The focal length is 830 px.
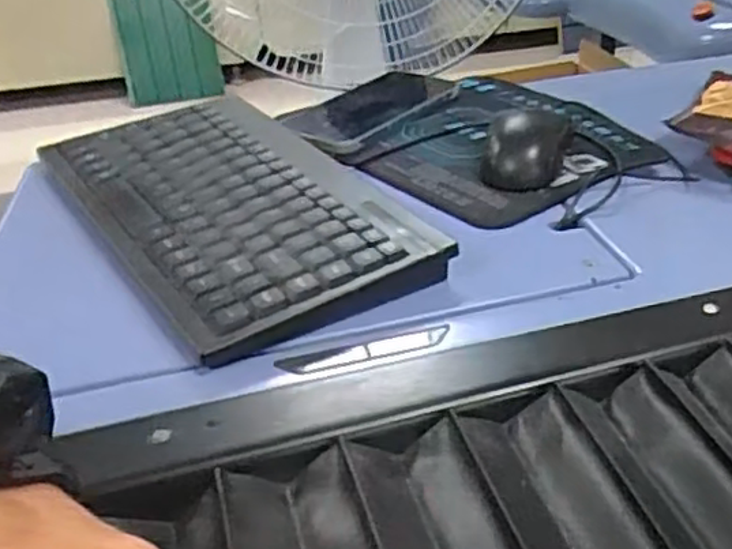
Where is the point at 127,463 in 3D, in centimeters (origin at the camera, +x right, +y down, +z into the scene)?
(-9.5, 7.7, 36.2)

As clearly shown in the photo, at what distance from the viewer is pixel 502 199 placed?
543 millimetres

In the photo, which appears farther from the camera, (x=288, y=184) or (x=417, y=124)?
(x=417, y=124)

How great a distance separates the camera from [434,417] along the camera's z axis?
14.78 inches

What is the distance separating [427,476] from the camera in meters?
0.362

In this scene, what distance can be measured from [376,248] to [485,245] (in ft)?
0.264

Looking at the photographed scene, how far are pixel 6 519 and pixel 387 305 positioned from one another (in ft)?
0.692

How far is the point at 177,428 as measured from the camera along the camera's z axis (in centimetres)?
37.7

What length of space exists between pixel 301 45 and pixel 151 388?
2.426 feet

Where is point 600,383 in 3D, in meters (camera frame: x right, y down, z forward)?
(0.114, 0.053, 0.392)

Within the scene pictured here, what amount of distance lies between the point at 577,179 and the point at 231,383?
11.35 inches

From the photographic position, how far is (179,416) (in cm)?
38.2

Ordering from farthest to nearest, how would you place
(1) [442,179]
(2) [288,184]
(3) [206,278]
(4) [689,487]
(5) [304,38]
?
(5) [304,38]
(1) [442,179]
(2) [288,184]
(3) [206,278]
(4) [689,487]

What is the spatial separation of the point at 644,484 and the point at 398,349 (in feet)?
0.444

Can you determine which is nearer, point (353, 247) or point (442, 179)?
point (353, 247)

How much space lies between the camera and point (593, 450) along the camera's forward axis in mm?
344

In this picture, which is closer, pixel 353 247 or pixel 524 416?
pixel 524 416

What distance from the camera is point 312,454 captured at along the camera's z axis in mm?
364

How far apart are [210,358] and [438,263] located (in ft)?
0.421

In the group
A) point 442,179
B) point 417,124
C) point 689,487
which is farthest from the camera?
point 417,124

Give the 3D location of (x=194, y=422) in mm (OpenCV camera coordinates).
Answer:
(-72, 64, 380)

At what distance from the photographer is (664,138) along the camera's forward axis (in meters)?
0.659

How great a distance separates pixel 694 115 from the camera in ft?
2.068
